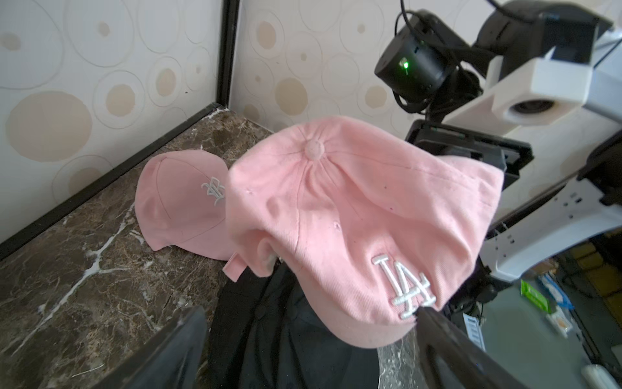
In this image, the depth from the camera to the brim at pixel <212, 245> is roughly 389 millimetres.
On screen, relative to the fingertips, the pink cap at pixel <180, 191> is higher.
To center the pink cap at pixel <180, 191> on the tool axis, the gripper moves 211 millimetres to the left and 71 millimetres down.
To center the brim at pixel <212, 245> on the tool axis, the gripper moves 171 millimetres to the left and 165 millimetres down.
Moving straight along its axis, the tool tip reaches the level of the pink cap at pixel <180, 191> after 260 millimetres.
